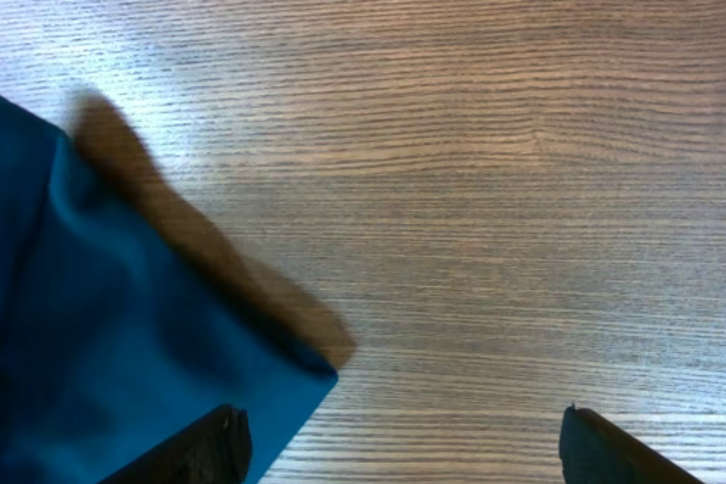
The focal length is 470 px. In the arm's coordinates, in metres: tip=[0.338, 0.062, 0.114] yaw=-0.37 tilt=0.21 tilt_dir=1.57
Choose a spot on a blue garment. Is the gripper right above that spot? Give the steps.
Blue garment: pixel (104, 346)
Where the gripper would land: (426, 271)
Error right in the picture ≈ -0.162 m
Error up in the picture ≈ -0.042 m
Picture right, in the arm's axes = (cos(yaw), sin(yaw)) = (cos(-0.37), sin(-0.37)) = (0.932, -0.362)
Picture up, in the arm's axes = (-sin(yaw), cos(yaw)) = (0.362, 0.932)
Move = error right × picture right + error up × picture up = -0.162 × (0.932, -0.362) + (-0.042) × (0.362, 0.932) = (-0.166, 0.019) m
New position = tip + move = (0.338, 0.062) + (-0.166, 0.019) = (0.172, 0.081) m
Length of the move = √((-0.166)² + 0.019²) = 0.167 m
Lined up (within 0.02 m)? 0.167 ≥ 0.02, so no
